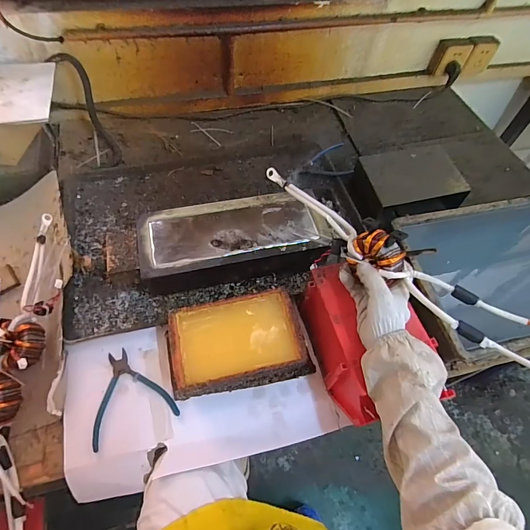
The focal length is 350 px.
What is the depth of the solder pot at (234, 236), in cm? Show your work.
Edge pixels: (138, 259), (327, 225)
Real size ≈ 36.7 cm
Size in the image = √((327 − 138)² + (259 − 225)²) = 192 px
Distance = focal length × real size ÷ size in the image = 350 × 36.7 ÷ 192 = 66.9 cm
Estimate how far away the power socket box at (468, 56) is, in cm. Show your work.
Edge pixels: (431, 57), (495, 54)
Real size ≈ 18.5 cm
Size in the image = √((495 − 431)² + (57 − 54)²) = 64 px
Distance = focal length × real size ÷ size in the image = 350 × 18.5 ÷ 64 = 101.2 cm
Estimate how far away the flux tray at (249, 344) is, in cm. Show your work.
Edge pixels: (169, 357), (302, 330)
Real size ≈ 22.4 cm
Size in the image = √((302 − 169)² + (357 − 330)²) = 136 px
Distance = focal length × real size ÷ size in the image = 350 × 22.4 ÷ 136 = 57.6 cm
